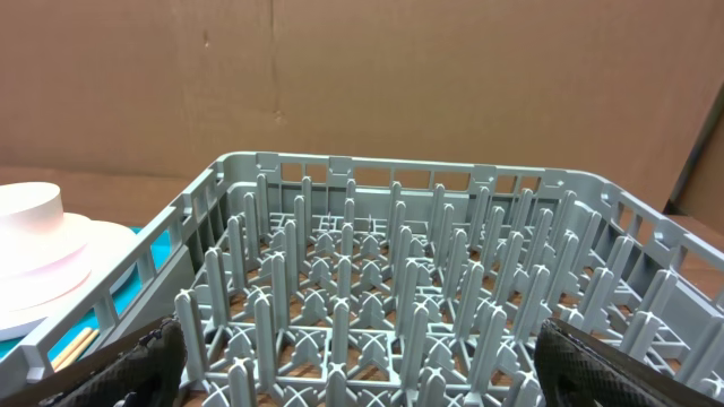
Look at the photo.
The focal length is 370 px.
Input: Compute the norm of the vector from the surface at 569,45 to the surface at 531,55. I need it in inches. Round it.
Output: 2 in
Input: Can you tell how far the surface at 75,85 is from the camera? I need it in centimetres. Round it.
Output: 58 cm
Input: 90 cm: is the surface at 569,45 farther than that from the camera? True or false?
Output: False
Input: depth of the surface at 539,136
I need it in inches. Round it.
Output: 22 in
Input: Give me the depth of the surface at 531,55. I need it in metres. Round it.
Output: 0.52 m
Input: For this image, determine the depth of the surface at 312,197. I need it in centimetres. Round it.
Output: 49 cm
